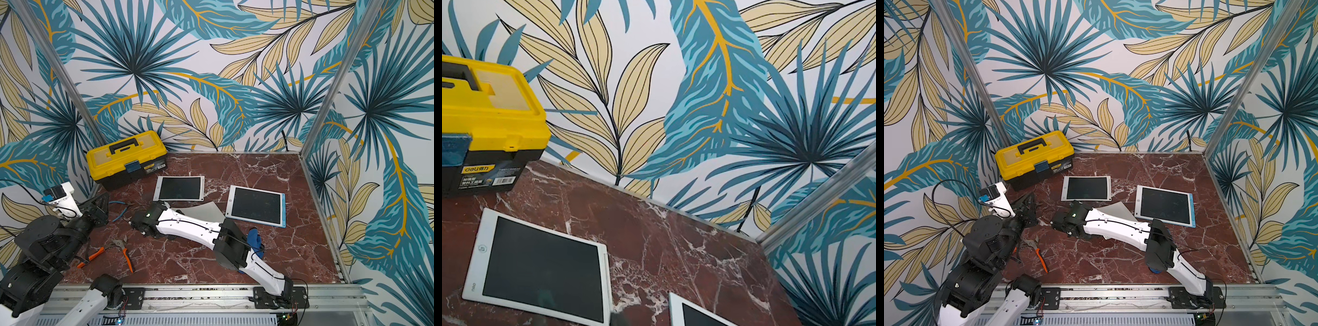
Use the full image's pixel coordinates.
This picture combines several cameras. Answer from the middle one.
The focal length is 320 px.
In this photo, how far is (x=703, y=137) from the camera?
83.3 centimetres

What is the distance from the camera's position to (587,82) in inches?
26.02

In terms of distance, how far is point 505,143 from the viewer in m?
0.46

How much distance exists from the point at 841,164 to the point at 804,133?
0.17m

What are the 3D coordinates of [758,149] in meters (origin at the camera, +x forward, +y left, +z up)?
(0.900, -0.233, 0.035)

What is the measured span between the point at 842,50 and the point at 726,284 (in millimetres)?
539

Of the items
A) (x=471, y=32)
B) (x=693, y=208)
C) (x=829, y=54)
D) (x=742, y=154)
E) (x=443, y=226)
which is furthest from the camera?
(x=693, y=208)

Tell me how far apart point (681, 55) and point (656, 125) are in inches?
6.38

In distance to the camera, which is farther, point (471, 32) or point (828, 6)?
point (828, 6)

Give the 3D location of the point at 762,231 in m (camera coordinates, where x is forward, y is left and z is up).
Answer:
(1.114, -0.297, -0.195)

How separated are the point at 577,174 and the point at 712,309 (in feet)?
1.30

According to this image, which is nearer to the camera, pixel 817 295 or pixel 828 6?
pixel 828 6

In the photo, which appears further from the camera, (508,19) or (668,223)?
(668,223)

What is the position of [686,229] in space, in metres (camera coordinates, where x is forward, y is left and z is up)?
(0.884, -0.057, -0.159)

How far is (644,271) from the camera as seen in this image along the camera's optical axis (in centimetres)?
68.5

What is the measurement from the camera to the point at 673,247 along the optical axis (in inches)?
31.43

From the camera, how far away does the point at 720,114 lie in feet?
2.64

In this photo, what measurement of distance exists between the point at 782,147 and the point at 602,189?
0.47 metres

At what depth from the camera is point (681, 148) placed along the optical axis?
0.84 meters

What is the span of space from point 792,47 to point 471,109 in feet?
2.12

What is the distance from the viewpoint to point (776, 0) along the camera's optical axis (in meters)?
0.67

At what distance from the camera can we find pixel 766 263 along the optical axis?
1.03 metres

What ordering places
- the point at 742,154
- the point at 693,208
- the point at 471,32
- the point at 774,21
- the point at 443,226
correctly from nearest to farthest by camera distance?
the point at 443,226
the point at 471,32
the point at 774,21
the point at 742,154
the point at 693,208
